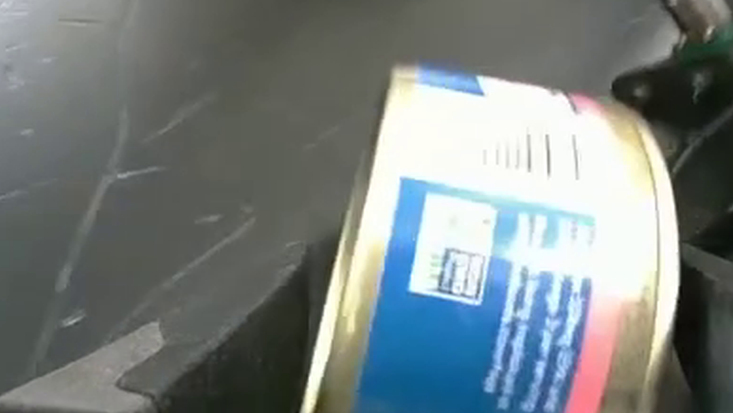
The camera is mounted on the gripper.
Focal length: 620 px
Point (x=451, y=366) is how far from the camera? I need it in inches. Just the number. 3.1
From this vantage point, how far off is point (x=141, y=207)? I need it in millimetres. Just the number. 154
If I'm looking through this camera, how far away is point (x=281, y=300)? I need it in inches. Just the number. 3.5
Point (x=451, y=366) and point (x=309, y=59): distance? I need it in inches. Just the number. 5.1
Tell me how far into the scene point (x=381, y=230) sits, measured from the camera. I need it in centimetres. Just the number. 8.2
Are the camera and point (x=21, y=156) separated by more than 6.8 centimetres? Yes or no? yes
